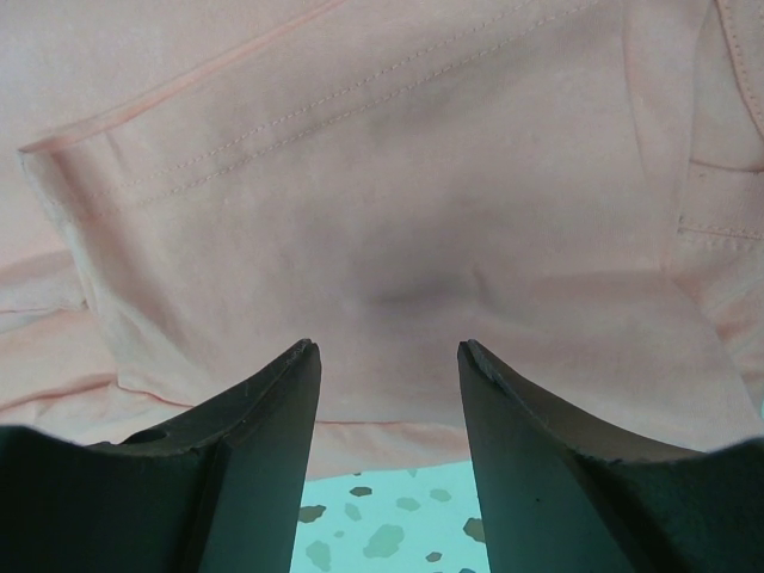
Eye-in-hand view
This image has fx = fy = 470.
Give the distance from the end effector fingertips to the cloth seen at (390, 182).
About 5.7 centimetres.
